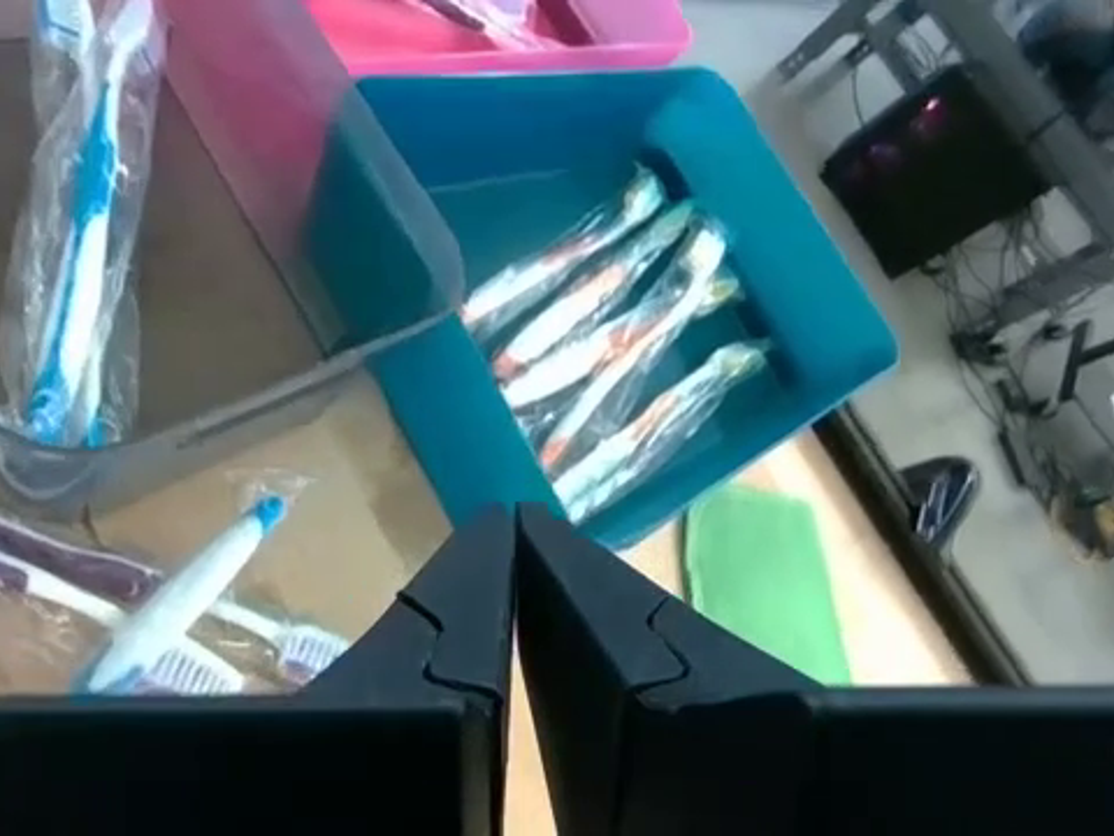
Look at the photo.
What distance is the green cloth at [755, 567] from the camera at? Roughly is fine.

36 cm.

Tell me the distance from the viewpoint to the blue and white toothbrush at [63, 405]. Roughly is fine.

20 cm.

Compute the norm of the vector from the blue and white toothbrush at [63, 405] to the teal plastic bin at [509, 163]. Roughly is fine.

25 cm.

